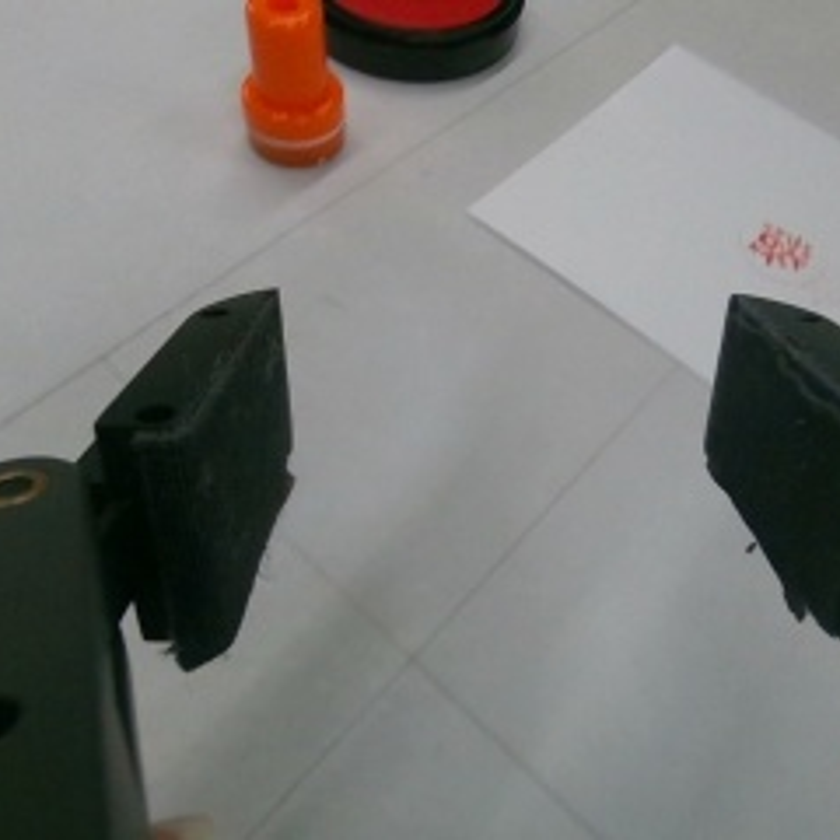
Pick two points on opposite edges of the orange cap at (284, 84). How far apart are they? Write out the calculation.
True size ≈ 2.4 cm
Edges: (243, 84), (341, 84)
Size in the image = 341 − 243 = 98 px
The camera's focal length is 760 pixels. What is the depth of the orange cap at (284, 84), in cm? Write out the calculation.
Depth = focal length × true size ÷ size in the image = 760 × 2.4 ÷ 98 = 18.6 cm
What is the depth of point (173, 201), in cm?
18.5
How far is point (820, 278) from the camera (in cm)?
19.7
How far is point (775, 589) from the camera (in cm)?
15.2
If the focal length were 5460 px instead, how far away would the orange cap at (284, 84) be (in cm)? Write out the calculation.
Depth = focal length × true size ÷ size in the image = 5460 × 2.4 ÷ 98 = 133.7 cm
